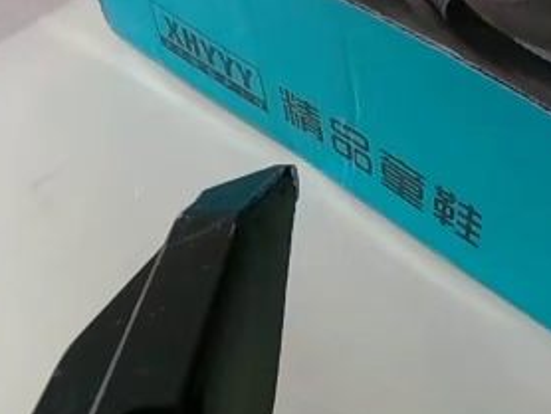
Prompt: Along the viewing direction, how far away is the point at 234,117 in inches? Tell me briefly.
Response: Approximately 11.2in.

Prompt: Along the viewing direction, how far away is the point at 357,155 in inches? Tell me briefly.
Response: Approximately 8.9in.

Prompt: Along the viewing direction, how far away is the point at 367,66 in inches? Tell me briefly.
Response: Approximately 7.4in.

